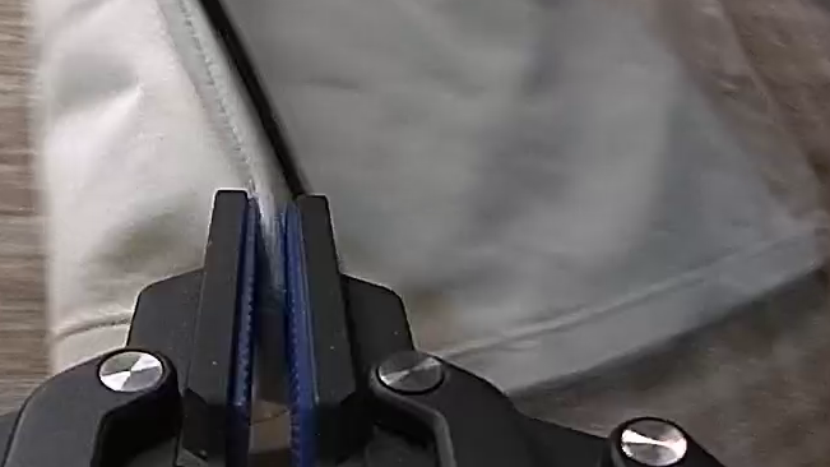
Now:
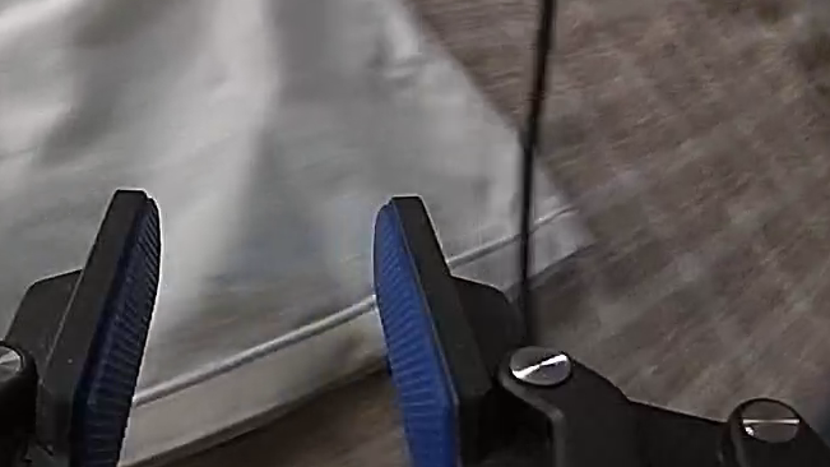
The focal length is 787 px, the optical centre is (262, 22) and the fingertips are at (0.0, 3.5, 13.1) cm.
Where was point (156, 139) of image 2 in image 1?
[590, 99]
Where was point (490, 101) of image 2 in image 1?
[787, 124]
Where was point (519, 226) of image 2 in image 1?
[806, 229]
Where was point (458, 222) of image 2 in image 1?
[774, 215]
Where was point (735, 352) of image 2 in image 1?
out of view
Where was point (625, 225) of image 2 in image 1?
out of view
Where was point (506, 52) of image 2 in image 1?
[787, 88]
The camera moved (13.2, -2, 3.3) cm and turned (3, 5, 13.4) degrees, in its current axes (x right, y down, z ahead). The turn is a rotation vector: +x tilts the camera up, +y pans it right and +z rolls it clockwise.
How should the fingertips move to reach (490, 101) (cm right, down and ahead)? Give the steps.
Same point in image 1: (787, 124)
Lens distortion: too large to triangulate
Estimated depth ≈ 28.2 cm
Right of the camera ≈ 8.4 cm
Down from the camera ≈ 2.9 cm
Offset = (right, down, depth) - fingertips = (8.4, 2.9, 28.2) - (0.0, 3.5, 13.1) = (8.4, -0.6, 15.1) cm
Would closing now pinch that exact spot? no
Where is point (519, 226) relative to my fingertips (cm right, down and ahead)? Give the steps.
Same point in image 1: (806, 229)
Lens distortion: too large to triangulate
Estimated depth ≈ 24.0 cm
Right of the camera ≈ 8.4 cm
Down from the camera ≈ 6.6 cm
Offset = (right, down, depth) - fingertips = (8.4, 6.6, 24.0) - (0.0, 3.5, 13.1) = (8.4, 3.1, 10.9) cm
Would closing now pinch that exact spot? no
